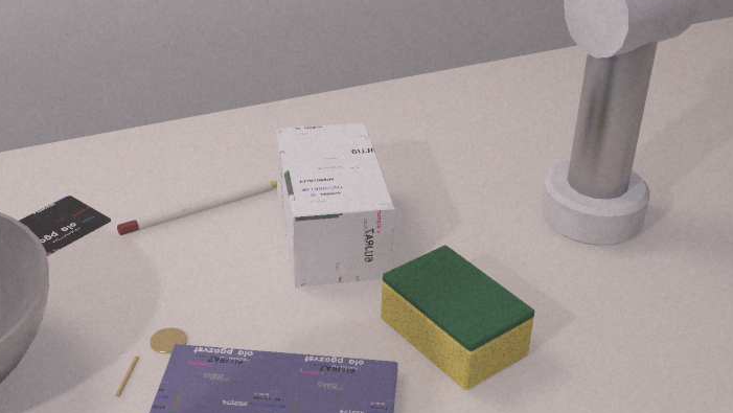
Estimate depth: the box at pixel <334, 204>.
around 0.721 m
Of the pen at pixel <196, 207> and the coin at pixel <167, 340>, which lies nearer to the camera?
the coin
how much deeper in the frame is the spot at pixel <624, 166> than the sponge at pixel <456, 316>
around 0.116 m
